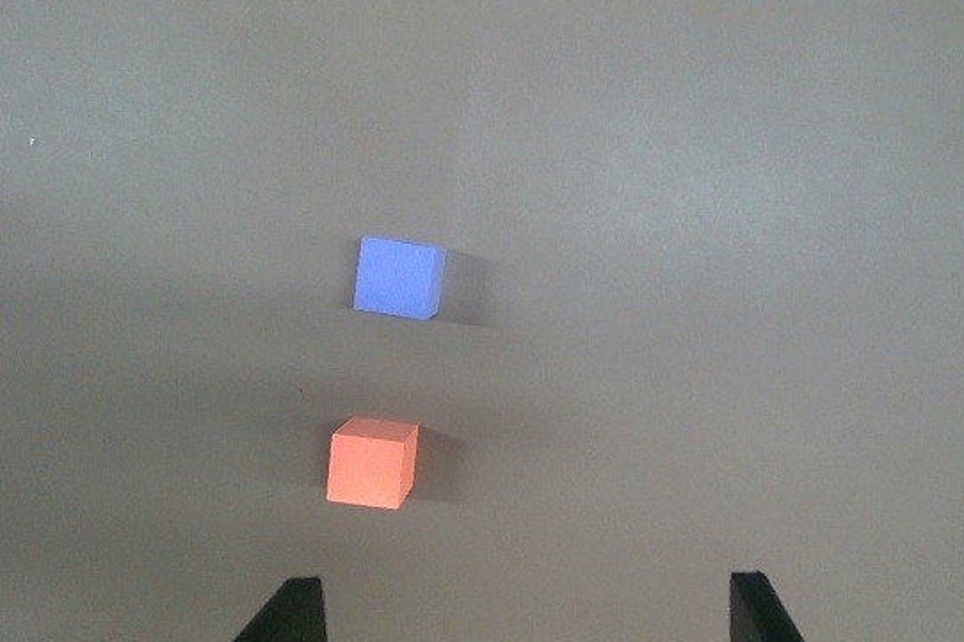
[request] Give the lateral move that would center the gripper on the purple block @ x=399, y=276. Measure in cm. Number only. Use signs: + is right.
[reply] -12.7
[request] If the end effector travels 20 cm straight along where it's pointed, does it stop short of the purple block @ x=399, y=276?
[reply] Yep
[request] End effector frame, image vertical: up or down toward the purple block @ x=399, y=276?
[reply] up
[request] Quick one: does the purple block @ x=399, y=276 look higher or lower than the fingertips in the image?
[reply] Higher
